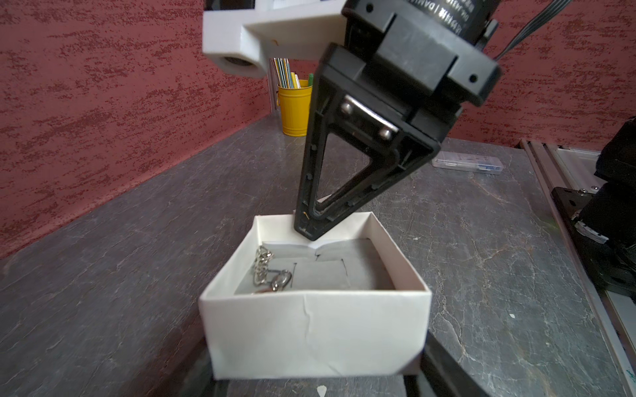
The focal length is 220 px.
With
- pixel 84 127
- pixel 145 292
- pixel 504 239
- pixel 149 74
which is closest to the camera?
pixel 145 292

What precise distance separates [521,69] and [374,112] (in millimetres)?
625

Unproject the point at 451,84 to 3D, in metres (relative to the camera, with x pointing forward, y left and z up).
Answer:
(0.085, -0.052, 0.040)

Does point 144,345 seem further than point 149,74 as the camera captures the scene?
No

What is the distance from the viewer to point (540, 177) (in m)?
0.434

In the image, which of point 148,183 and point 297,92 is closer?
point 148,183

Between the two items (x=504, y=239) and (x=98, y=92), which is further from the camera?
(x=98, y=92)

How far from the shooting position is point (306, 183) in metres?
0.124

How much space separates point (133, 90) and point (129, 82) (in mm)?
13

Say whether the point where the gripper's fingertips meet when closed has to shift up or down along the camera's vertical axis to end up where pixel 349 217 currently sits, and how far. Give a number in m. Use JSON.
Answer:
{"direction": "up", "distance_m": 0.038}

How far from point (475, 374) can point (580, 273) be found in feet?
1.164

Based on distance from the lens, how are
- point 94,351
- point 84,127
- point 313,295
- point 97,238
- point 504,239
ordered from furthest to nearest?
point 84,127 > point 97,238 > point 504,239 > point 94,351 > point 313,295

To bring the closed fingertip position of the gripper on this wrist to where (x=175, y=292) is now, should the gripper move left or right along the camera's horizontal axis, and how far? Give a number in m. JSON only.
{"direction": "left", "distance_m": 0.172}

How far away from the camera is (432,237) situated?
0.330m

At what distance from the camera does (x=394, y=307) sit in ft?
0.221

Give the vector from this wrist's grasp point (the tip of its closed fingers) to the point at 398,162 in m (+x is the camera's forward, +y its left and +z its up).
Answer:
(0.012, -0.040, 0.066)

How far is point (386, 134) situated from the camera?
0.101 meters

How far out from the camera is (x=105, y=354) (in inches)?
8.82

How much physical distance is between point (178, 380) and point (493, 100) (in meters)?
0.723

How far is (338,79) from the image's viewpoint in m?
0.096

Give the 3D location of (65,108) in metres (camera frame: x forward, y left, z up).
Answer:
(0.357, 0.401, 0.133)

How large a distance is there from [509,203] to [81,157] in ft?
2.440

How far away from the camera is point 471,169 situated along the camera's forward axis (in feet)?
1.494

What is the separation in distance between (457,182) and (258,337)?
471 mm

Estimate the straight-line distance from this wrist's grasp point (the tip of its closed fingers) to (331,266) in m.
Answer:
0.031

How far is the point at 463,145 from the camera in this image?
547mm

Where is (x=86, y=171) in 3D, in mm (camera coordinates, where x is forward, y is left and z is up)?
(403, 413, 44)
